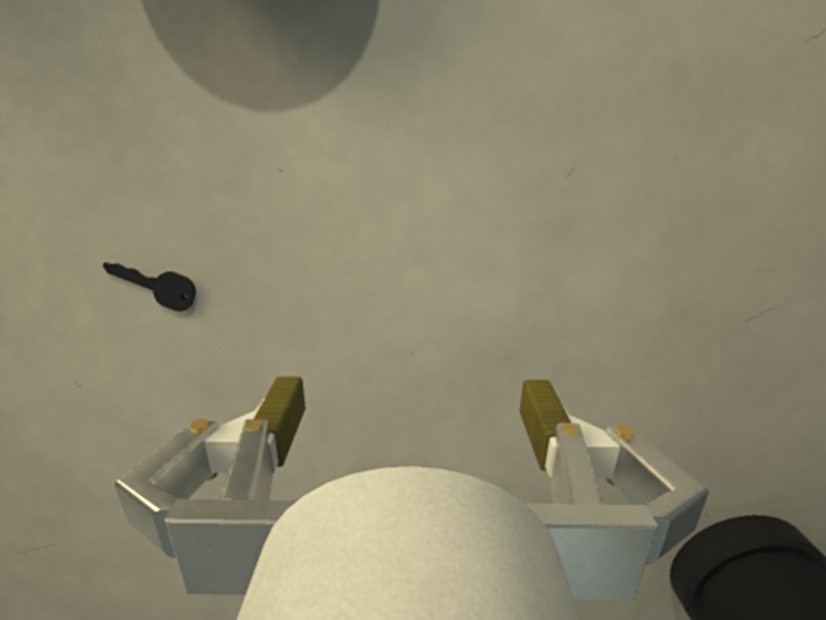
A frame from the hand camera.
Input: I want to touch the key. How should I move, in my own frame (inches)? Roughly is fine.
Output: left 5, up 0, forward 3
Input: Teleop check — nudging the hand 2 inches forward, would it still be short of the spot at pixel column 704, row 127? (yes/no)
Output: yes
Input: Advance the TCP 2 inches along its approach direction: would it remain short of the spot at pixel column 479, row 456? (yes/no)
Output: yes
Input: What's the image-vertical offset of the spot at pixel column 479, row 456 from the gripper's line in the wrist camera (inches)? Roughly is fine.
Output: down 4
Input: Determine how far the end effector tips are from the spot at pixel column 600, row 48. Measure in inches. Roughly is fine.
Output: 7
